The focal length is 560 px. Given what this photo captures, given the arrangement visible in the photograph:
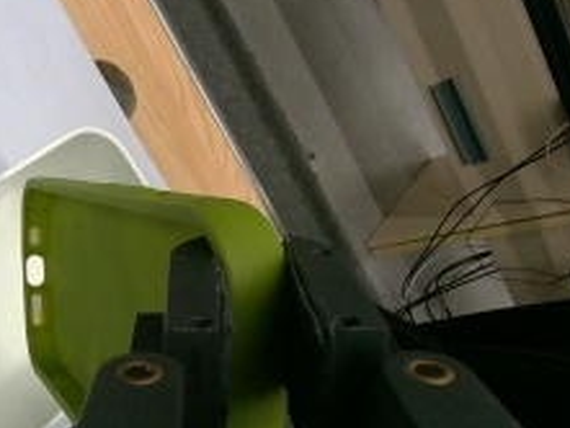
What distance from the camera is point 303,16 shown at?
1.702m

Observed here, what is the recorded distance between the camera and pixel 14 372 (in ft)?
0.950

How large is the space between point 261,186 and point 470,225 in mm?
528

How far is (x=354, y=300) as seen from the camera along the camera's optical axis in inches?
3.37

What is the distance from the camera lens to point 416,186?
6.188 feet

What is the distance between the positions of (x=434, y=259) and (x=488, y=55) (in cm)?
55.6

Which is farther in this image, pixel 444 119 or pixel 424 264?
pixel 424 264

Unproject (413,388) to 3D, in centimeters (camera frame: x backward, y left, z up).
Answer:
(-7.0, -1.5, -2.1)

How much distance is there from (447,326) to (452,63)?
581 millimetres

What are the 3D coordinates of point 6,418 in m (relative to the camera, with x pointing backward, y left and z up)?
(-0.280, 0.152, -0.112)

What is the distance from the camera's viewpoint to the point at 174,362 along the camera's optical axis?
0.232ft

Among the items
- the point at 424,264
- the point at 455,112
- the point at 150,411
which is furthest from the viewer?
the point at 424,264

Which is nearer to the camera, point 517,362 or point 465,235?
point 517,362

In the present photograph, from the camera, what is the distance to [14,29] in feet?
1.108

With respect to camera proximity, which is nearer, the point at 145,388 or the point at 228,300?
the point at 145,388

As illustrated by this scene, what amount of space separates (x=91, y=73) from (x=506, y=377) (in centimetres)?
98.5

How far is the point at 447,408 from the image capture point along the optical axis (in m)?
0.066

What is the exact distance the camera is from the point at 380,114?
1905mm

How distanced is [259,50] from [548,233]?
0.836 m

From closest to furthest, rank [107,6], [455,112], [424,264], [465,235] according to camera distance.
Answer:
[107,6] < [455,112] < [465,235] < [424,264]

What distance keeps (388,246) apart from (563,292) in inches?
16.93

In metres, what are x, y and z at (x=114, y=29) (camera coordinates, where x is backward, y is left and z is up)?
(-0.423, 0.131, 0.141)

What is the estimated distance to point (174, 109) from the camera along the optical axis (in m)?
0.451
